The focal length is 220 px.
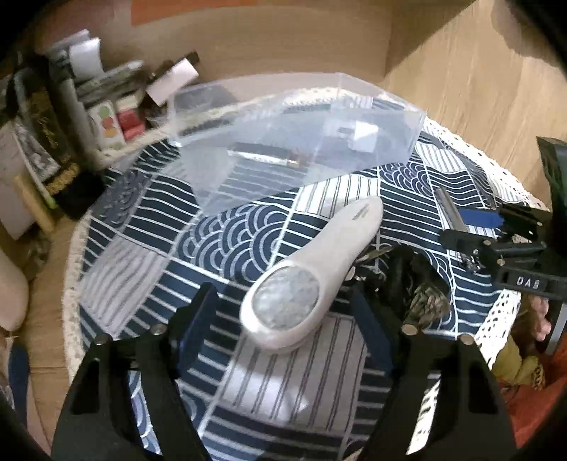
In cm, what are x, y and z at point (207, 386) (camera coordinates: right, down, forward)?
(-4.2, 8.8, 9.3)

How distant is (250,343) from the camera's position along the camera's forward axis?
114mm

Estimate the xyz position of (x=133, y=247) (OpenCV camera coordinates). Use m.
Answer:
(-0.125, 0.015, 0.150)

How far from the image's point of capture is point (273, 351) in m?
0.110

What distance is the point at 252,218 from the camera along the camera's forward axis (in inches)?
6.75

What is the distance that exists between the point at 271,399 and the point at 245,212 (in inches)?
5.42

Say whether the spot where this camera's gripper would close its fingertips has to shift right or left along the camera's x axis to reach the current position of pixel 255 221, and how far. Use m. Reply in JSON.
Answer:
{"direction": "left", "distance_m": 0.022}

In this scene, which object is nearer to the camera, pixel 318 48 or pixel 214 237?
pixel 214 237

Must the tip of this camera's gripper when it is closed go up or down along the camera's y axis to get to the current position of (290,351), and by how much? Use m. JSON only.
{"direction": "down", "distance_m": 0.033}

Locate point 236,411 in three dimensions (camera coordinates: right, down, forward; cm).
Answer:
(-2.6, 9.9, 8.5)

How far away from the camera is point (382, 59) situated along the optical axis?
0.360 meters

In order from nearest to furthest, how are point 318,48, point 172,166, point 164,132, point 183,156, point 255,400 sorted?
1. point 255,400
2. point 183,156
3. point 172,166
4. point 164,132
5. point 318,48

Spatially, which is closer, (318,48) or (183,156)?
(183,156)

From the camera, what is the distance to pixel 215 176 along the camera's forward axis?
0.148 m

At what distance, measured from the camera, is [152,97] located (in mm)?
216

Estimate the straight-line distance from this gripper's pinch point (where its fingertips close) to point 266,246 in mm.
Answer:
36

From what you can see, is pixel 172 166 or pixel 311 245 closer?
pixel 311 245

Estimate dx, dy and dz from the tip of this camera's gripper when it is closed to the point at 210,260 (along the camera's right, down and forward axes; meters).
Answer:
(-0.051, -0.013, 0.016)

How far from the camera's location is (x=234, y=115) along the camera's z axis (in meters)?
0.278

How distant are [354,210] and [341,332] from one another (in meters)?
0.084

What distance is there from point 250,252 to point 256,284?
0.164ft

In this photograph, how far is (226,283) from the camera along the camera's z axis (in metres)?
0.138

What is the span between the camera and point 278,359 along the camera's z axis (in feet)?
0.353

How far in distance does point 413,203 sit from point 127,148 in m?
0.344

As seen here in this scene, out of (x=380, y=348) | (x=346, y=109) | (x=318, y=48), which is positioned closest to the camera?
(x=380, y=348)

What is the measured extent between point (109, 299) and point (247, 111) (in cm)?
29.4

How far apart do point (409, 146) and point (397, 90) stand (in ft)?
0.979
